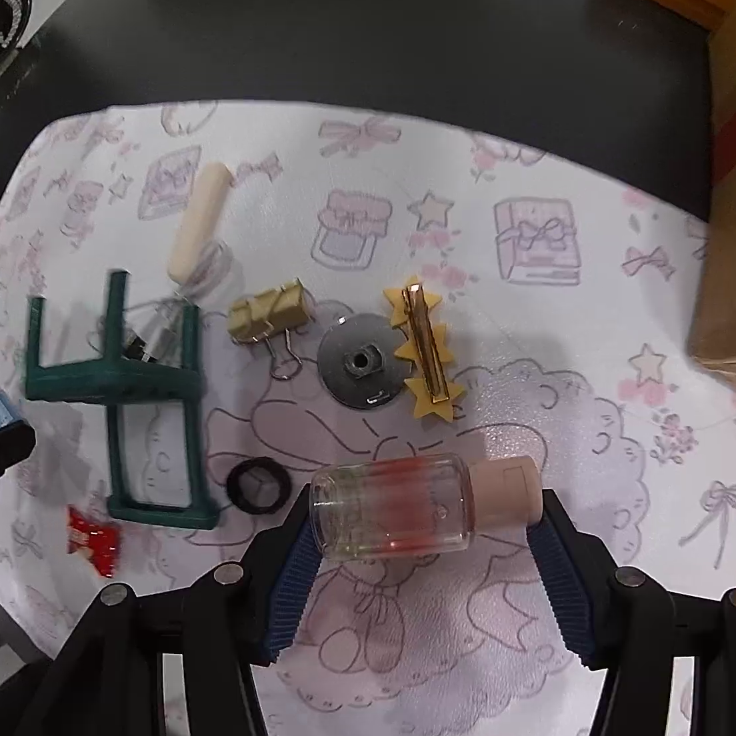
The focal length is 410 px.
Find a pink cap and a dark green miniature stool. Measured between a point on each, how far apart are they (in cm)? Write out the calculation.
Pink cap: at (508, 489), depth ≈ 9.9 cm
Dark green miniature stool: at (111, 381), depth ≈ 10.2 cm
Difference across the image ≈ 12.3 cm
Depth difference = 10.2 - 9.9 = 0.3 cm
Distance = sqrt(difference across the image^2 + depth difference^2) = sqrt(12.3^2 + 0.3^2) = 12.3 cm
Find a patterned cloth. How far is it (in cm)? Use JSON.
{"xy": [430, 700], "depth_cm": 15.2}
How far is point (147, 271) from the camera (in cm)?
16.5
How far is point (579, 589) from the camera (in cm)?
7.1
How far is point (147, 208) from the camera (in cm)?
16.7
